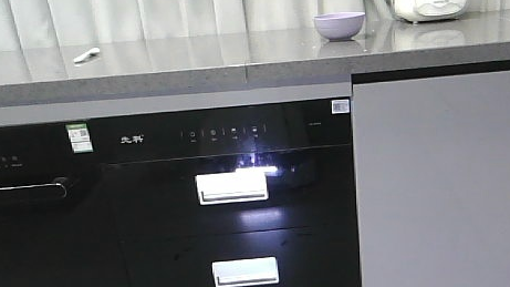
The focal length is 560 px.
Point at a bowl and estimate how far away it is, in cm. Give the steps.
Location: (341, 26)
Opposite edges: (317, 28), (362, 24)
Size in pixels = sqrt((362 - 317)^2 + (28 - 24)^2) = 45 px
Physical size ≈ 11.7 cm
Distance = focal length * physical size / size in pixels = 560 * 11.7 / 45 = 145.6 cm
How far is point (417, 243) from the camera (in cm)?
138.9
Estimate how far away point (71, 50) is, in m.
1.617
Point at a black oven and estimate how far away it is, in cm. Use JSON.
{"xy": [168, 227], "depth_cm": 134.1}
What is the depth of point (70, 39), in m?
1.685
